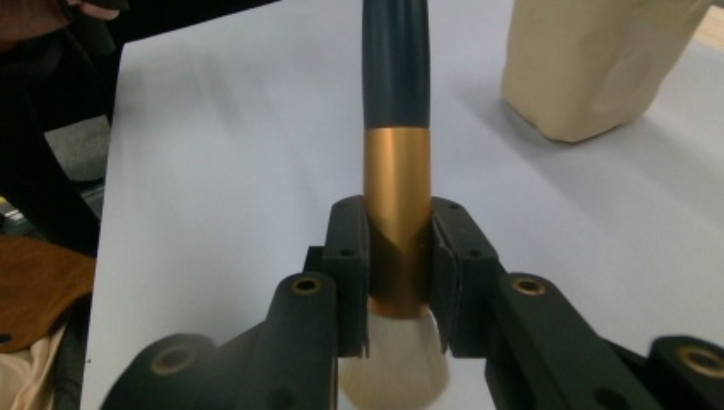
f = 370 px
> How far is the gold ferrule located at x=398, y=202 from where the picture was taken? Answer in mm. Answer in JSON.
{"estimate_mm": 76}
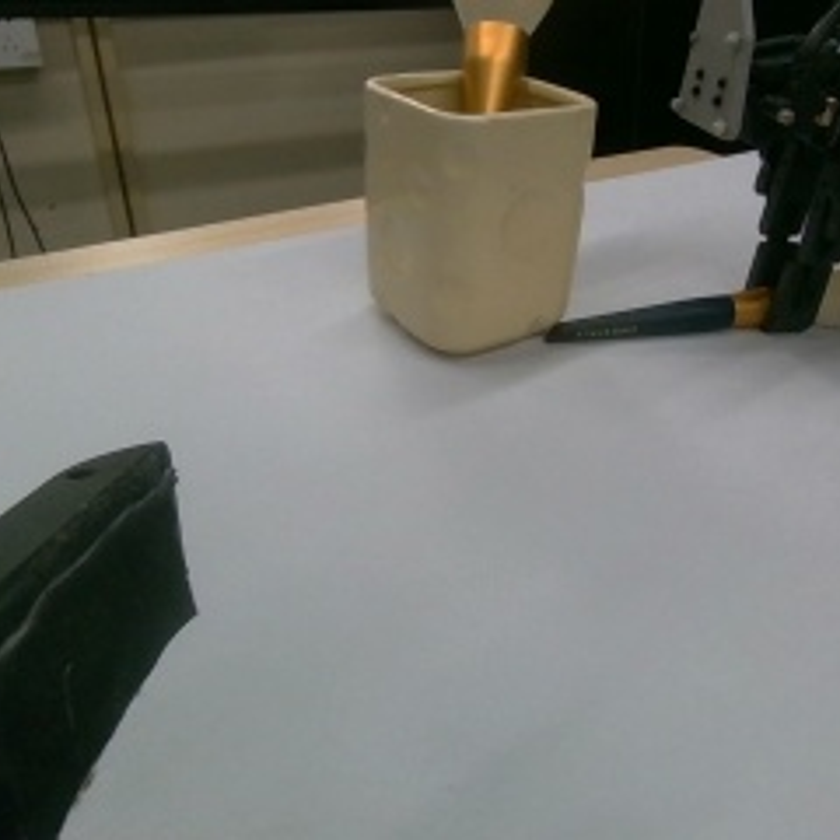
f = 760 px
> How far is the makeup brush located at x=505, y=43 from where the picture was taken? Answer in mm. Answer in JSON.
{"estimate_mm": 340}
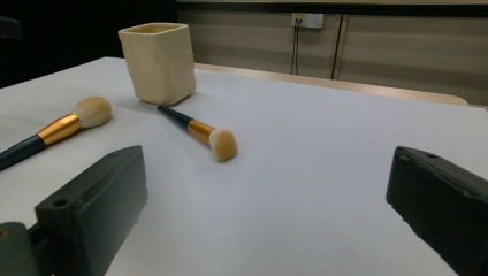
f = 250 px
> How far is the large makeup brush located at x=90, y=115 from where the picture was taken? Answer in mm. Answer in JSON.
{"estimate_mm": 328}
